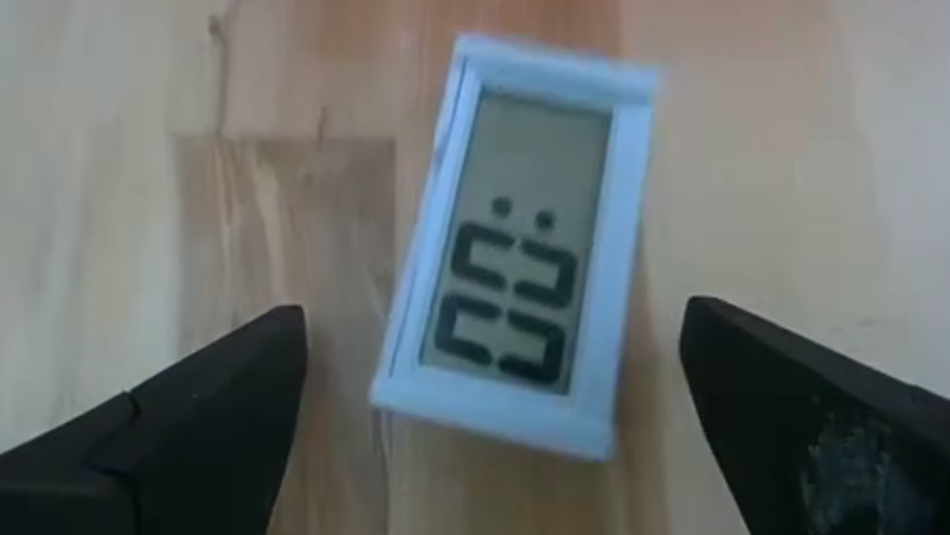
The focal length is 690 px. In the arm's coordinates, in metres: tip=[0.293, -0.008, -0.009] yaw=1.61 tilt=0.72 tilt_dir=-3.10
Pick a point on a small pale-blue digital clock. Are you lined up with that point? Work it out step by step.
Small pale-blue digital clock: at (524, 272)
Where the gripper would land, going straight down: (502, 325)
Offset right in the image ≈ 0.003 m
Offset up in the image ≈ 0.008 m
Image right, in the arm's axes = (cos(yaw), sin(yaw)) = (cos(1.61), sin(1.61)) = (-0.039, 0.999)
Image up, in the arm's axes = (-sin(yaw), cos(yaw)) = (-0.999, -0.039)
Move = offset right * image right + offset up * image up = 0.003 * (-0.039, 0.999) + 0.008 * (-0.999, -0.039) = (-0.008, 0.003) m
New position = tip + move = (0.293, -0.008) + (-0.008, 0.003) = (0.285, -0.005) m
Length of the move = sqrt((-0.008)^2 + 0.003^2) = 0.009 m
Lined up (within 0.02 m)? 0.009 < 0.02, so yes
